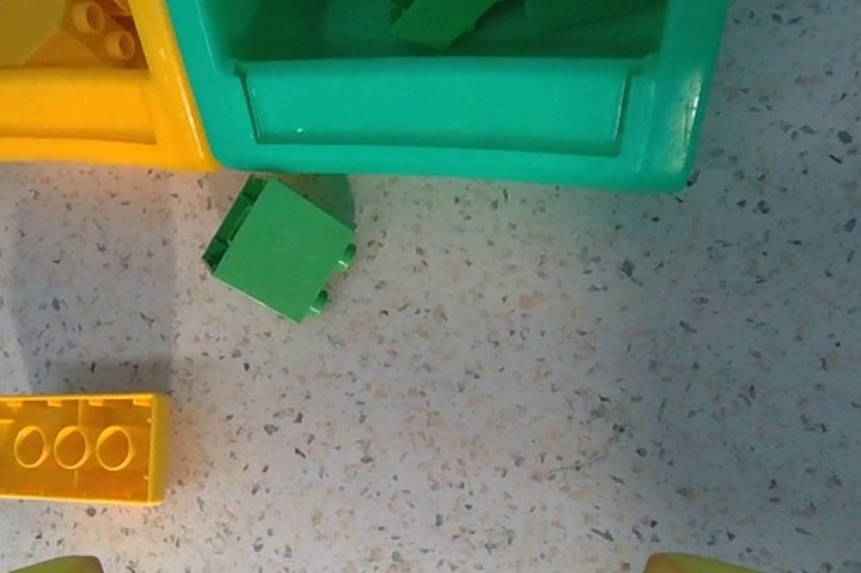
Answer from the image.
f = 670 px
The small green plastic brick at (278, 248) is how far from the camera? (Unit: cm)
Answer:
18.2 centimeters.
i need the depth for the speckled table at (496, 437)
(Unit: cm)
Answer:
17.9 centimeters.
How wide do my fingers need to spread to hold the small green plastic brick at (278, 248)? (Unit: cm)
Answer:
3.3 centimeters.
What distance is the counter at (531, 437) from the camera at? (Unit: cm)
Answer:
17.6 centimeters.
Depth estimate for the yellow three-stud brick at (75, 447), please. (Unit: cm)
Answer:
20.1 centimeters.
